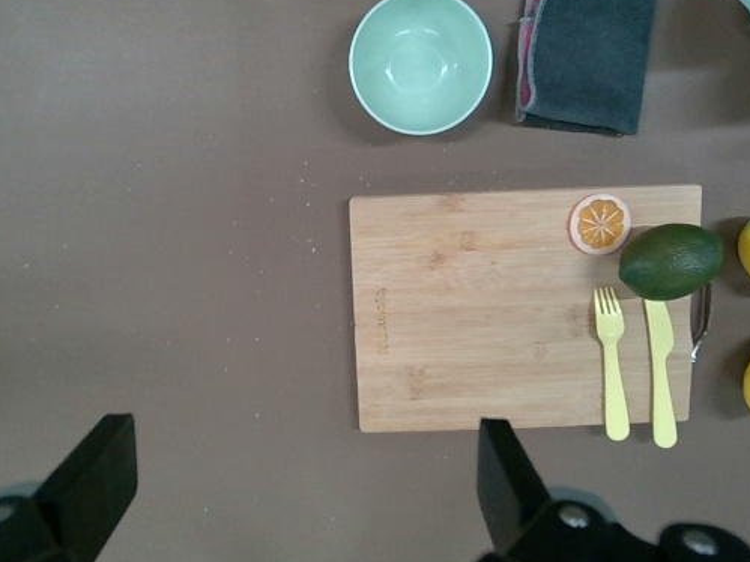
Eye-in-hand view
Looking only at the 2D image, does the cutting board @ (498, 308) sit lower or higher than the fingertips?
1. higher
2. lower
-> 1
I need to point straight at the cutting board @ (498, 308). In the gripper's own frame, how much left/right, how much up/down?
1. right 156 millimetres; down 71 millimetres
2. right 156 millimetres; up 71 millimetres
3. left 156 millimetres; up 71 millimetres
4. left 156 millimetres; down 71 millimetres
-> 1
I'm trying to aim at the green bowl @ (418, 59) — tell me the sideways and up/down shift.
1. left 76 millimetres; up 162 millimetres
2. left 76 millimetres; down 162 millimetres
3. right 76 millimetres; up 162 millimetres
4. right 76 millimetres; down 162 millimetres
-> 3
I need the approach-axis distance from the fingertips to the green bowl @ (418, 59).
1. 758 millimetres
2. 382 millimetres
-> 2
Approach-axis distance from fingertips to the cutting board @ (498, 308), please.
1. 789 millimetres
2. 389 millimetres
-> 2
